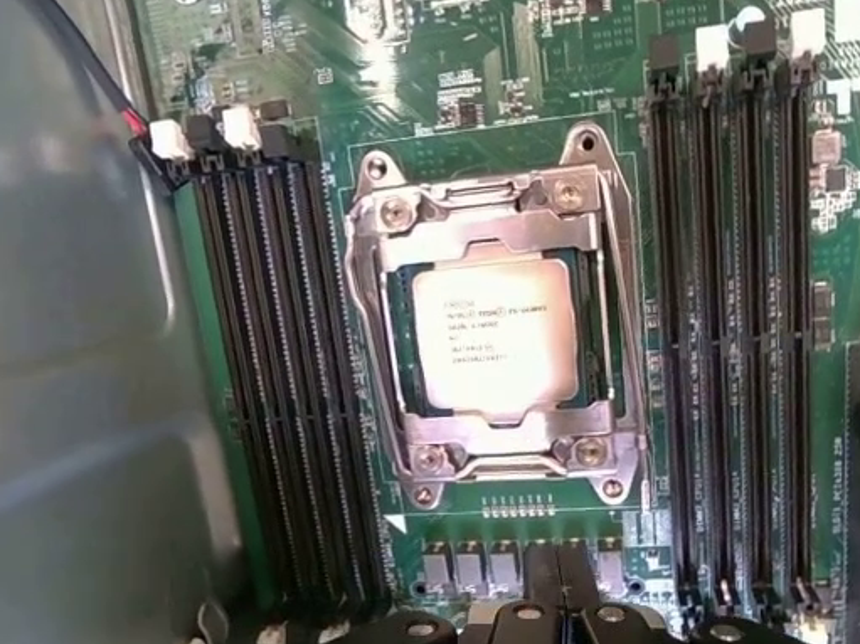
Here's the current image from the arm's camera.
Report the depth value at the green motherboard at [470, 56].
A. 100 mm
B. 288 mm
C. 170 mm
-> C
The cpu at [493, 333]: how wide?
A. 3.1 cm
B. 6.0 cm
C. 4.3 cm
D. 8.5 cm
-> C
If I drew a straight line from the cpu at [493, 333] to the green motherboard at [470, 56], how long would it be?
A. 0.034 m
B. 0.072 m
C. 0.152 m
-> B
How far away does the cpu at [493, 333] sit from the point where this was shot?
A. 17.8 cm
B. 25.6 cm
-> A
